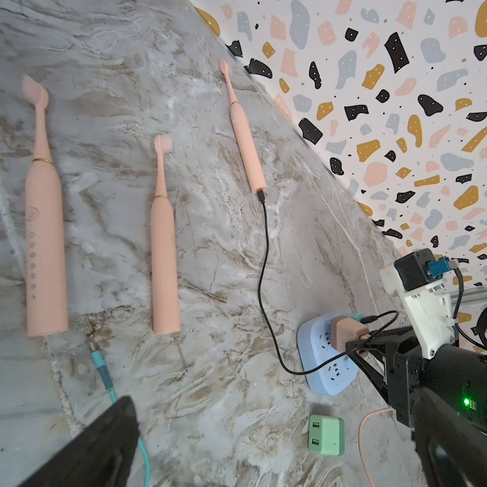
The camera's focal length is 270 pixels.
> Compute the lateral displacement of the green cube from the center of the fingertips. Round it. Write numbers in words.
Seven centimetres to the right.
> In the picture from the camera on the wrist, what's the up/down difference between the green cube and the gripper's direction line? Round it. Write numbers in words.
Twenty-six centimetres down.
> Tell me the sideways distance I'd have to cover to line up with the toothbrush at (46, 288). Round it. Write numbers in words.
Seventeen centimetres to the left.
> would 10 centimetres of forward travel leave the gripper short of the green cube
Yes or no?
Yes.
